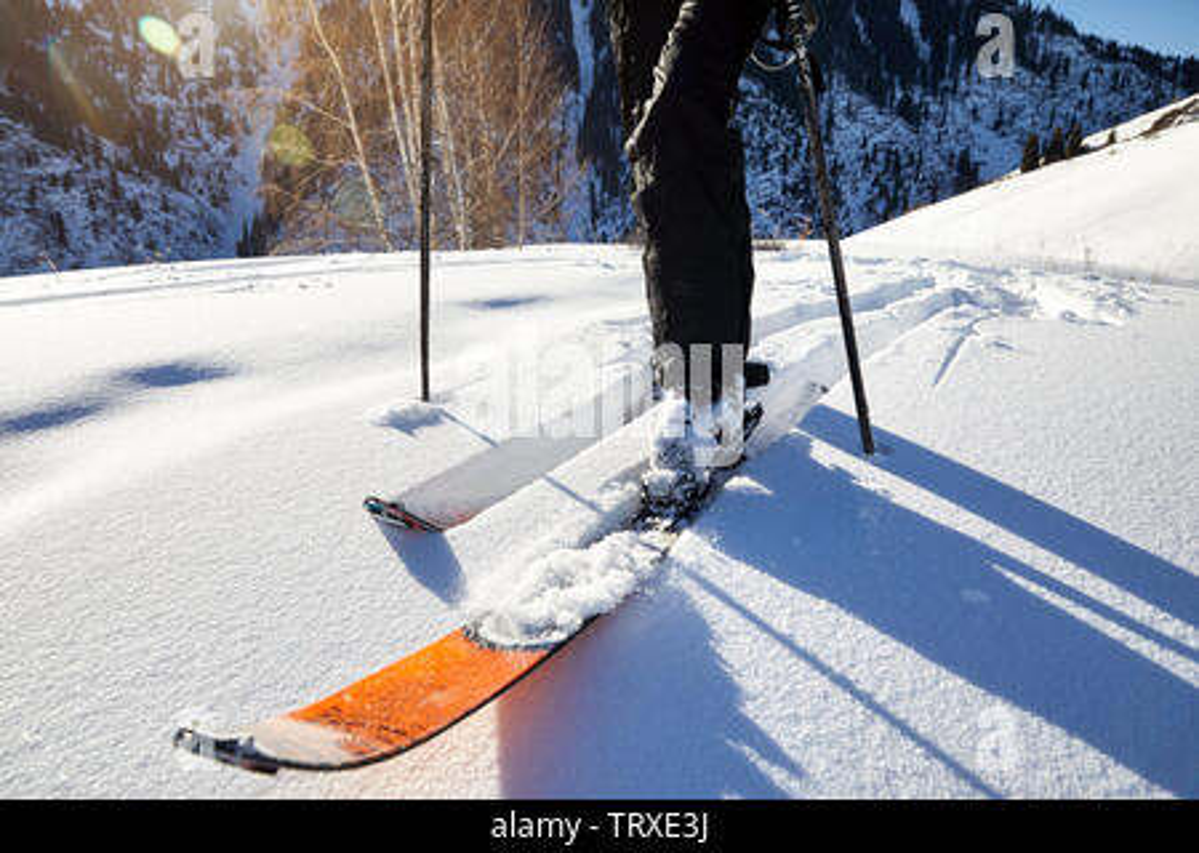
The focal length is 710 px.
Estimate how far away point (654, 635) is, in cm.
92.4
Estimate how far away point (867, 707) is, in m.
0.81
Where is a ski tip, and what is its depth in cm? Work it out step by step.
Position in the image: (225, 750)
Edges: (174, 737), (278, 766)
Size in the image = √((278 − 174)² + (766 − 737)²) = 108 px
Physical size ≈ 10.5 cm
Distance from the camera = focal length × physical size ÷ size in the image = 710 × 10.5 ÷ 108 = 69.0 cm
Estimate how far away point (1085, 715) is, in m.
0.78
